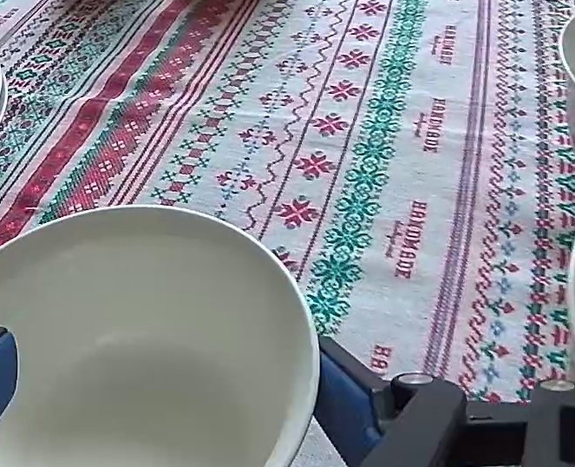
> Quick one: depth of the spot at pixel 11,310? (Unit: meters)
0.162 meters
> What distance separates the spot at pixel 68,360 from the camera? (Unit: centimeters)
16.9 centimeters
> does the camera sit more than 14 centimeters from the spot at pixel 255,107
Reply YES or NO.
YES
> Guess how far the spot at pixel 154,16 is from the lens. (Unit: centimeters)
39.0 centimeters
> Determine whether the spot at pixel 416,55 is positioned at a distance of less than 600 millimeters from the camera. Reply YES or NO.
YES
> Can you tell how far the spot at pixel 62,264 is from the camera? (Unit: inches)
6.6 inches
